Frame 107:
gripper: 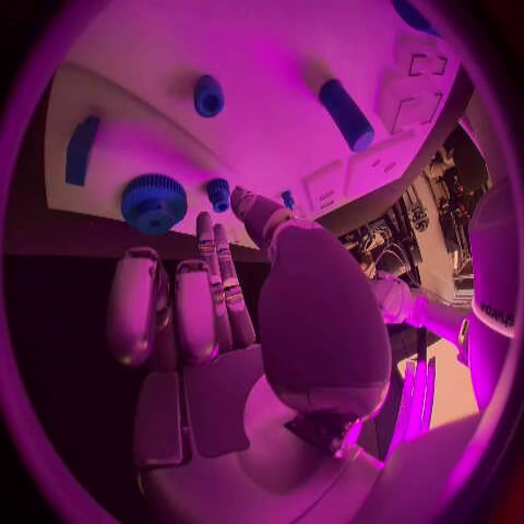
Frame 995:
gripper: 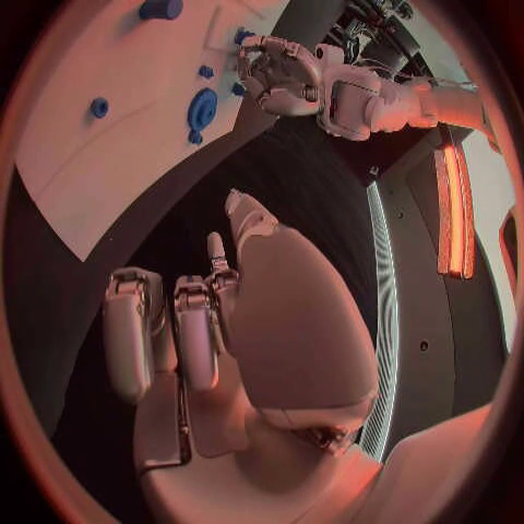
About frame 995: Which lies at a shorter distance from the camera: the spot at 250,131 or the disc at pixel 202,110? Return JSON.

{"estimate": "disc at pixel 202,110"}

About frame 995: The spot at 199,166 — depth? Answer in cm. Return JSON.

{"estimate_cm": 31.5}

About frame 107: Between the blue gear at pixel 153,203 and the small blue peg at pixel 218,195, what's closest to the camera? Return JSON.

{"estimate": "blue gear"}

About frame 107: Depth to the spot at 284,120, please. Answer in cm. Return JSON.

{"estimate_cm": 8.8}

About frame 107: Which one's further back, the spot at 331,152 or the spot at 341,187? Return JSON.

{"estimate": "spot at 341,187"}

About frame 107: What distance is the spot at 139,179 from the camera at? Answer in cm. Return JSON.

{"estimate_cm": 8.8}

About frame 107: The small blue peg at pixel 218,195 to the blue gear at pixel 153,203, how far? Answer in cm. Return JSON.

{"estimate_cm": 5.7}

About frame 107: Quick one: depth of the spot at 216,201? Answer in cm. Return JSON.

{"estimate_cm": 12.6}

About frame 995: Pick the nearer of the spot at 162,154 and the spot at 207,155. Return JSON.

{"estimate": "spot at 162,154"}

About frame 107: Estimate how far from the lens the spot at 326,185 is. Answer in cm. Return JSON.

{"estimate_cm": 18.0}

